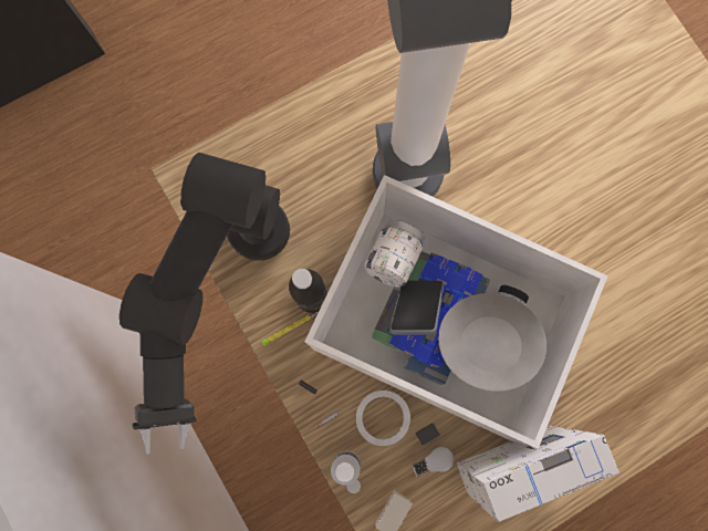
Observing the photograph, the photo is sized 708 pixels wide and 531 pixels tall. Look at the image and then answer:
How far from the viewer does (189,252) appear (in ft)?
3.56

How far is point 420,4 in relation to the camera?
72.9 centimetres

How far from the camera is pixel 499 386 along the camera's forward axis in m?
1.16

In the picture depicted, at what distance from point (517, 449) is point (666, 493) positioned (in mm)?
1105

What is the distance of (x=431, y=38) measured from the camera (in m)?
0.76

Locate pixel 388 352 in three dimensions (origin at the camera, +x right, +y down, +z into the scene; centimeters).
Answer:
(6.6, 16.2, 137.2)

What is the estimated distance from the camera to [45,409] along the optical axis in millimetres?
1247

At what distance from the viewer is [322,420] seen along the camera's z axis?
134.7 centimetres

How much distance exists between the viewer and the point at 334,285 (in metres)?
1.18

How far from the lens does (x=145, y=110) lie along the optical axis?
7.484ft

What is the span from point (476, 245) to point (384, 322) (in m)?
0.22

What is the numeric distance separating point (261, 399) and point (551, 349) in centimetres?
105.8

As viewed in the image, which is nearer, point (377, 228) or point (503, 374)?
point (503, 374)

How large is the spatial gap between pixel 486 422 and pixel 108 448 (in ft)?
2.40

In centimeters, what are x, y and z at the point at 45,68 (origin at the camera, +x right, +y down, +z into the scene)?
(-90.3, -58.0, 222.2)

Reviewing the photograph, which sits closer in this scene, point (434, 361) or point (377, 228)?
point (434, 361)

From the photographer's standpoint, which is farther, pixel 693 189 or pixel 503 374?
pixel 693 189
